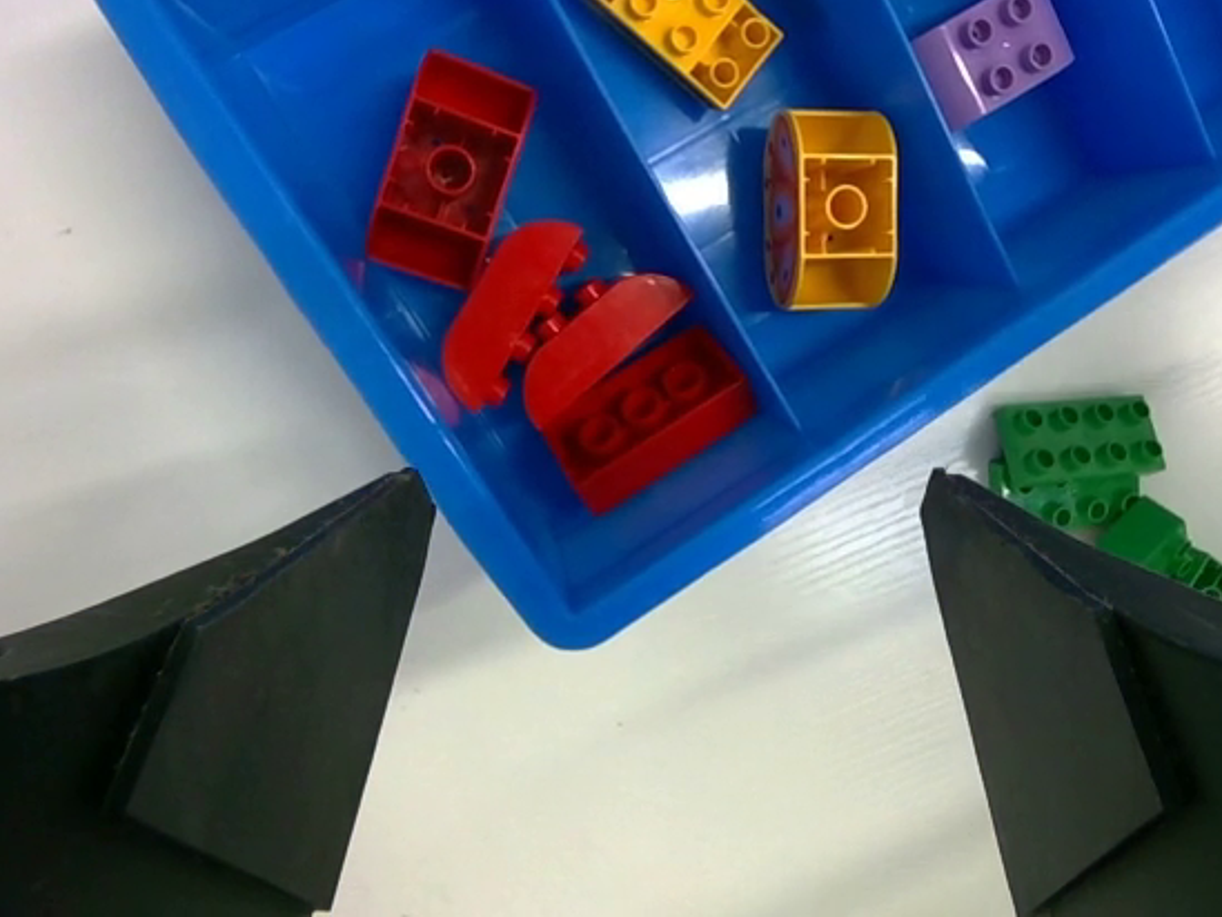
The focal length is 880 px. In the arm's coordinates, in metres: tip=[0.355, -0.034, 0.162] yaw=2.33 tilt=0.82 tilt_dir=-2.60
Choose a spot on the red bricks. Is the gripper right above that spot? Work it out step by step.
Red bricks: at (550, 341)
Spot straight below the gripper: (595, 410)
Offset right in the picture ≈ -0.014 m
Offset up in the picture ≈ 0.023 m
Picture right, in the arm's axes = (cos(yaw), sin(yaw)) = (cos(2.33), sin(2.33)) = (-0.688, 0.725)
Picture up, in the arm's axes = (-sin(yaw), cos(yaw)) = (-0.725, -0.688)
Move = offset right · picture right + offset up · picture up = -0.014 · (-0.688, 0.725) + 0.023 · (-0.725, -0.688) = (-0.007, -0.026) m
New position = tip + move = (0.355, -0.034) + (-0.007, -0.026) = (0.348, -0.060) m
Length of the move = √((-0.007)² + (-0.026)²) = 0.027 m
Lined up (within 0.02 m)? 0.027 ≥ 0.02, so no
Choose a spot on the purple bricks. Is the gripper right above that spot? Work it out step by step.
Purple bricks: at (993, 47)
Spot straight below the gripper: (595, 410)
Offset right in the picture ≈ 0.126 m
Offset up in the picture ≈ 0.114 m
Picture right, in the arm's axes = (cos(yaw), sin(yaw)) = (cos(2.33), sin(2.33)) = (-0.688, 0.725)
Picture up, in the arm's axes = (-sin(yaw), cos(yaw)) = (-0.725, -0.688)
Move = offset right · picture right + offset up · picture up = 0.126 · (-0.688, 0.725) + 0.114 · (-0.725, -0.688) = (-0.169, 0.013) m
New position = tip + move = (0.355, -0.034) + (-0.169, 0.013) = (0.186, -0.021) m
Length of the move = √((-0.169)² + 0.013²) = 0.169 m
Lined up (within 0.02 m)? 0.169 ≥ 0.02, so no
